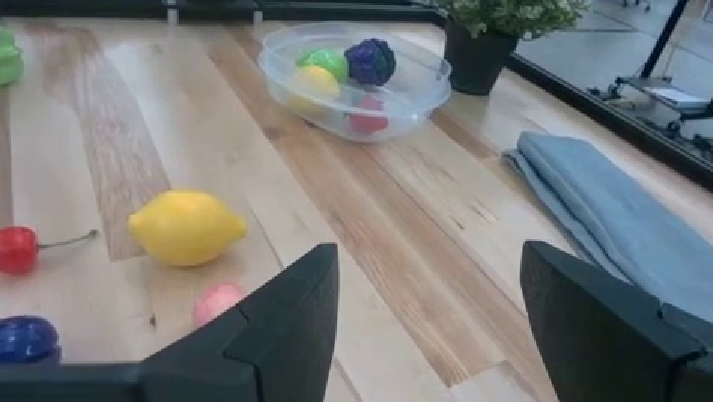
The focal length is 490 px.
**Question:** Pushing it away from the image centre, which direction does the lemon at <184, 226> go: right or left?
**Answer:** left

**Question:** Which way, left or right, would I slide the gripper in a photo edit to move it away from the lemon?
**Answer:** right

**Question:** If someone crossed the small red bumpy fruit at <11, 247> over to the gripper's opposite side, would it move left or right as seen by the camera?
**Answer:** right

